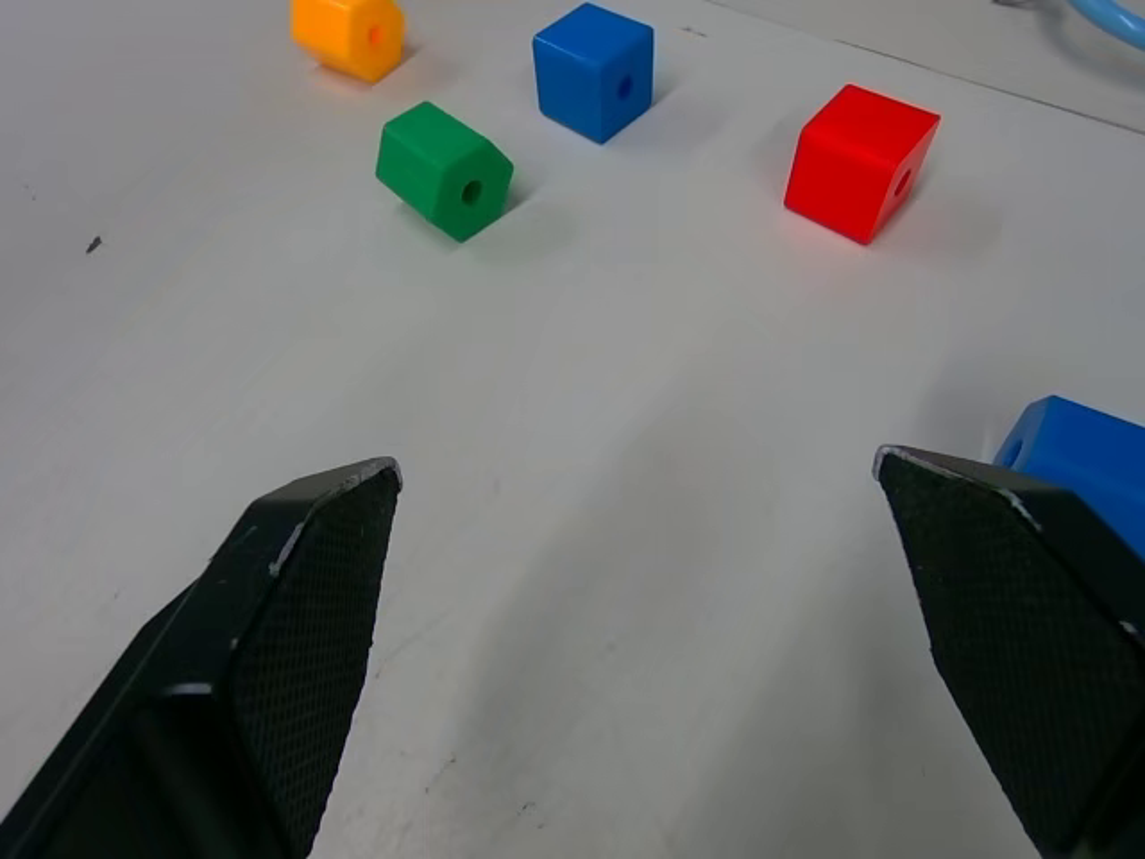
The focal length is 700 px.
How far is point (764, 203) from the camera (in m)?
0.22
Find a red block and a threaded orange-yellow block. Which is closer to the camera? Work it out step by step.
Red block: pixel (861, 151), depth: about 18.8 cm
Threaded orange-yellow block: pixel (351, 36), depth: about 24.5 cm
Comparison: 18.8 < 24.5
Closer: red block
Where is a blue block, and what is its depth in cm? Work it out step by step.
Position in the image: (594, 54)
Edges: (536, 71), (652, 75)
Apparent size = sqrt((652 - 536)^2 + (75 - 71)^2) = 116 px
True size: about 3.9 cm
Distance = focal length * true size / apparent size = 700 * 3.9 / 116 = 23.5 cm
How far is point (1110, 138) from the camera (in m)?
0.22
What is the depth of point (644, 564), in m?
0.16
